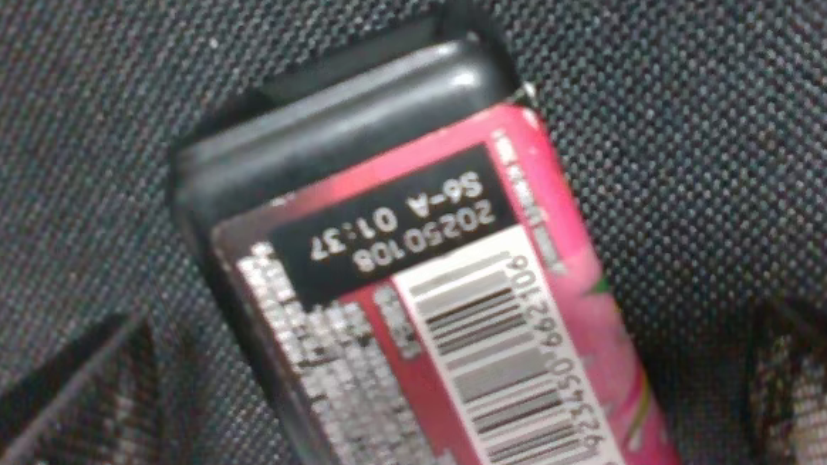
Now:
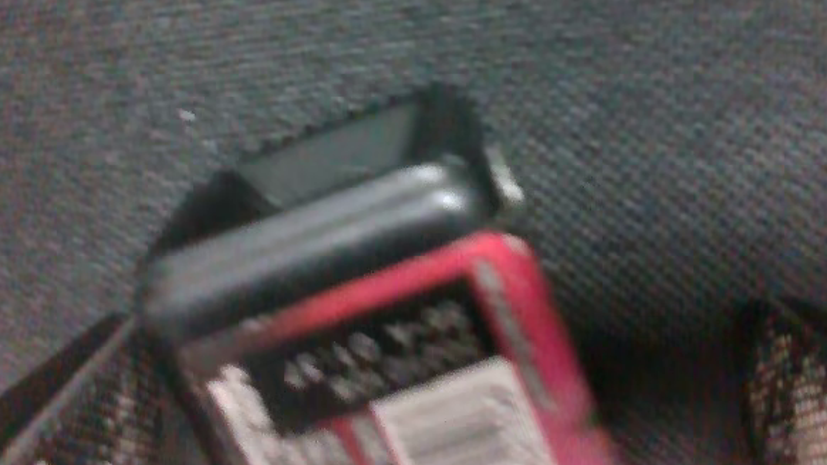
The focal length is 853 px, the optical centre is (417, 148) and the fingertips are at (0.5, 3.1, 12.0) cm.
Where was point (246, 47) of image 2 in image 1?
out of view
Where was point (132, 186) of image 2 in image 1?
[161, 117]
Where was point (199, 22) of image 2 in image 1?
out of view
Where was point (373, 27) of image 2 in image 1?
out of view
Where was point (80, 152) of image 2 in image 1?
[112, 86]
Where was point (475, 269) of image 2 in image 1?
[492, 140]
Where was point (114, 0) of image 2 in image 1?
out of view
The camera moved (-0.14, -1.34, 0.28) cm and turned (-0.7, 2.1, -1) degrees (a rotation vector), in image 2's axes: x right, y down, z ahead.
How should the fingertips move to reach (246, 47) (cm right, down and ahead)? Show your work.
Same point in image 1: out of view, so can't triangulate
Depth by eye ≈ 12.3 cm
Right of the camera = (x − centre x) × depth / focal length = (246 − 417) × 12.3 / 853 = -2.5 cm
Down from the camera = (y − centre y) × depth / focal length = (47 − 148) × 12.3 / 853 = -1.5 cm
Offset = (right, down, depth) − fingertips = (-2.5, -1.5, 12.3) − (0.5, 3.1, 12.0) = (-3.0, -4.6, 0.3) cm
Between the fingers? no
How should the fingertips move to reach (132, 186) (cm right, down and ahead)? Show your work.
Same point in image 1: (161, 117)
Lens distortion: small
Corrected for the turn = (161, 117) rotated by (0.7, -2.1, 1) degrees = (127, 101)
Disparity in y = 101 − 186 = -85 px
Pixels from centre = 101 − 148 = -47 px
Depth = (focal length × move down − pixels from centre × move ahead) / disparity = (853 × (-1.34) − (-47) × 0.28) / (-85) = (-1143.02 − (-13.16)) / (-85) = -1129.86 / (-85) = 13.3 cm
Right of the camera = (x − centre x) × depth / focal length = (132 − 417) × 13.3 / 853 = -4.4 cm
Down from the camera = (y − centre y) × depth / focal length = (186 − 148) × 13.3 / 853 = 0.6 cm
Offset = (right, down, depth) − fingertips = (-4.4, 0.6, 13.3) − (0.5, 3.1, 12.0) = (-4.9, -2.5, 1.3) cm
Between the fingers? no
